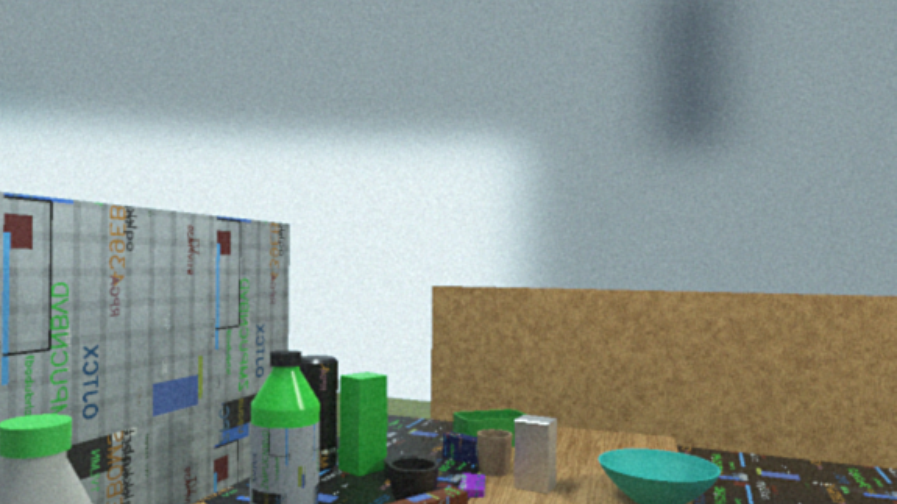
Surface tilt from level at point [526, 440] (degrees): 90°
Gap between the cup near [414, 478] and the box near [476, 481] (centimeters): 3.1 centimeters
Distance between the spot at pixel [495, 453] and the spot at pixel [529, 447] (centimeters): 6.1 centimeters
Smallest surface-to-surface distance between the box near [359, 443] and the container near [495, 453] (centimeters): 10.9 centimeters
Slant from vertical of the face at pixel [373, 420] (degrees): 0°
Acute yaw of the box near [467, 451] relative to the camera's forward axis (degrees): 51°
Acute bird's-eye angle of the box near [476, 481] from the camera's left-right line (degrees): 85°
